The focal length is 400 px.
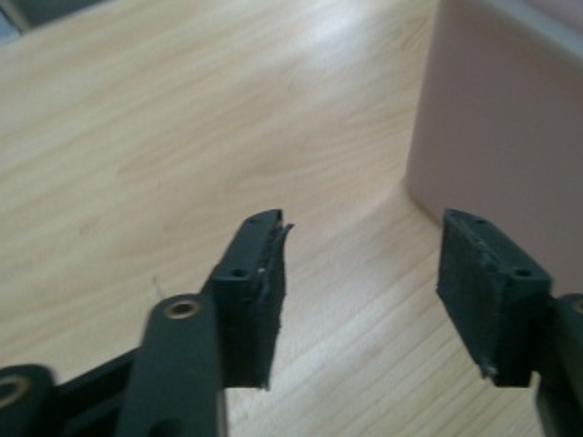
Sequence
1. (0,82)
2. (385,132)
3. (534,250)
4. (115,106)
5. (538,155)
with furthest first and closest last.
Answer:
(0,82)
(115,106)
(385,132)
(534,250)
(538,155)

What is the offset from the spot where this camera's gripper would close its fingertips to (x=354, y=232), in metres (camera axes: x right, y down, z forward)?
(0.016, 0.001, 0.108)

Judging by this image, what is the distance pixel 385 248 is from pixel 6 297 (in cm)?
20.5

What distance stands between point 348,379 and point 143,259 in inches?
5.02

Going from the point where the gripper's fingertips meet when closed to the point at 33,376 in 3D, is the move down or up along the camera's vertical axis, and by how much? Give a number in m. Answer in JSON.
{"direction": "down", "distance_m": 0.016}

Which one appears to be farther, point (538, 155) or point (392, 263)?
point (392, 263)

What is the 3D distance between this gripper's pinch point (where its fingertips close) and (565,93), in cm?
7.9

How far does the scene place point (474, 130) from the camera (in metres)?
0.154

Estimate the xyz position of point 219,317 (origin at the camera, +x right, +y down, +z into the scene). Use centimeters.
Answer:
(-1.3, 1.9, 7.6)

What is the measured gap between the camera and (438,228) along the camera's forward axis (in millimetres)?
215

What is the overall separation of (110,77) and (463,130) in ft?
0.846

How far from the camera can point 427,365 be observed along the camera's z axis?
18.1 cm

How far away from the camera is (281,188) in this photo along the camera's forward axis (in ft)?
0.782

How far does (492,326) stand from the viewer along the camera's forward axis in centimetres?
7.3

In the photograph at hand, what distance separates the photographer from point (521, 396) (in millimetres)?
170

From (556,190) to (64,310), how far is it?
0.236 m

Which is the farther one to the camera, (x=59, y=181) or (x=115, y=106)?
(x=115, y=106)

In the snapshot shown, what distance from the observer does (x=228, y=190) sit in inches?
9.50

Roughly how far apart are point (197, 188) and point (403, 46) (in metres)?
0.185

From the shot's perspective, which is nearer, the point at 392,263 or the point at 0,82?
the point at 392,263

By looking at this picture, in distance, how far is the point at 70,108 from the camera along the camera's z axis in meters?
0.288

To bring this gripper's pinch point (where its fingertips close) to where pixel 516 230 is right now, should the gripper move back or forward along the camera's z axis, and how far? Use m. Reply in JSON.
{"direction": "forward", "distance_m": 0.053}

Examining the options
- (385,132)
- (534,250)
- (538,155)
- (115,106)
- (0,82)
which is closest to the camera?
(538,155)

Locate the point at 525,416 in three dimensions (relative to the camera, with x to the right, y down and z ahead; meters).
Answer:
(0.104, 0.088, 0.166)

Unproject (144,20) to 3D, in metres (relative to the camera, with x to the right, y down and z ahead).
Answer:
(-0.120, -0.162, 0.331)

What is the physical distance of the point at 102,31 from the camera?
0.328m

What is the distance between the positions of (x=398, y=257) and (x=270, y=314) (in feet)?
0.462
